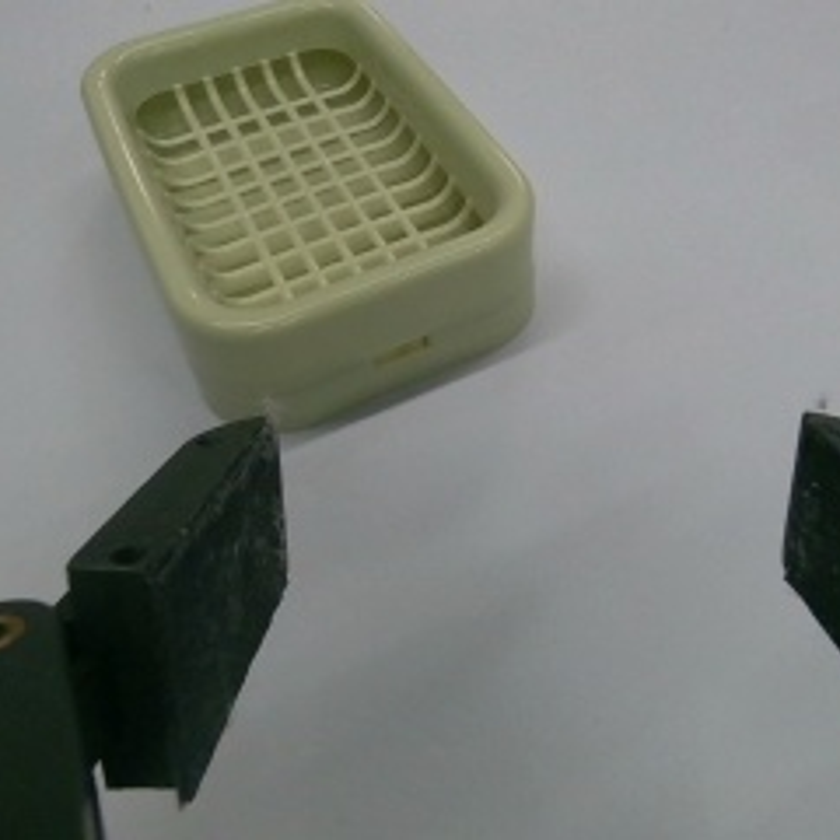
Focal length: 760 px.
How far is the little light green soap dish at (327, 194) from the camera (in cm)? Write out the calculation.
Physical size ~ 8.3 cm
Opposite edges: (152, 263), (478, 125)
Size in pixels = sqrt((478 - 152)**2 + (263 - 125)**2) = 354 px
Depth = focal length * physical size / size in pixels = 760 * 8.3 / 354 = 17.8 cm
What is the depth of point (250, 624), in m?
0.087
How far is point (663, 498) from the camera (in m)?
0.162
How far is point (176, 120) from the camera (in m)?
0.221
